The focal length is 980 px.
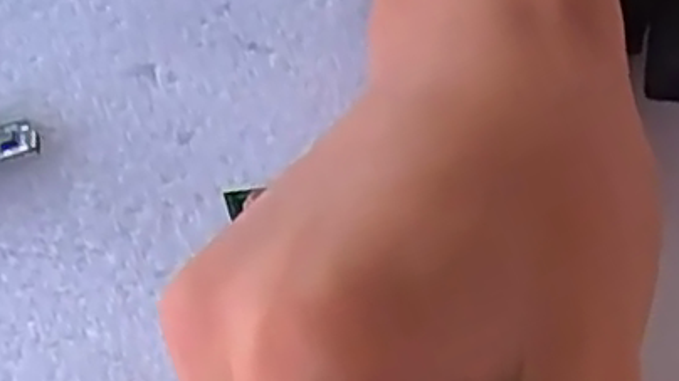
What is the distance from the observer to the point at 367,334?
13.1 cm

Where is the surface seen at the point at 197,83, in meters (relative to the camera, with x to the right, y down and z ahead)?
(-0.035, -0.027, 0.243)

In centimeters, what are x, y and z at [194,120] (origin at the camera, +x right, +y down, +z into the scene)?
(-3.5, -1.7, 23.8)

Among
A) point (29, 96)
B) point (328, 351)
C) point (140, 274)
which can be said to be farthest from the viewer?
point (29, 96)

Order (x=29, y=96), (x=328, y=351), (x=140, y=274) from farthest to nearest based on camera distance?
(x=29, y=96) > (x=140, y=274) > (x=328, y=351)

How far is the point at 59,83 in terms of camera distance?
0.806ft

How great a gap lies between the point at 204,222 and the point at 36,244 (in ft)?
0.128

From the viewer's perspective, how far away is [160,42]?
0.249 m

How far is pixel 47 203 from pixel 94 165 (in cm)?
1.4

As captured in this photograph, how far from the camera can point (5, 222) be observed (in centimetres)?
23.0

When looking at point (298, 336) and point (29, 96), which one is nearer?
point (298, 336)

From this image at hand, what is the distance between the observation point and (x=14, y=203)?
0.759ft

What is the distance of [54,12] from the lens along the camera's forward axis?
10.17 inches

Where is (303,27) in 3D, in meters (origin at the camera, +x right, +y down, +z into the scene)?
(-0.009, -0.041, 0.248)

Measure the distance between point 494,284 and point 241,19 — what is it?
132 mm

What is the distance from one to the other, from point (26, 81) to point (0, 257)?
0.156 feet

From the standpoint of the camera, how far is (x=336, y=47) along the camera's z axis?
245mm

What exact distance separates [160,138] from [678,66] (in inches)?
4.71

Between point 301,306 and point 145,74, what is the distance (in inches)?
5.10

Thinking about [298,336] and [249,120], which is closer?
[298,336]

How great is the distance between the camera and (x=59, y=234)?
227 millimetres

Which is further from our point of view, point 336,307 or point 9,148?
point 9,148

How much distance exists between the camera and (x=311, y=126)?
0.234 metres
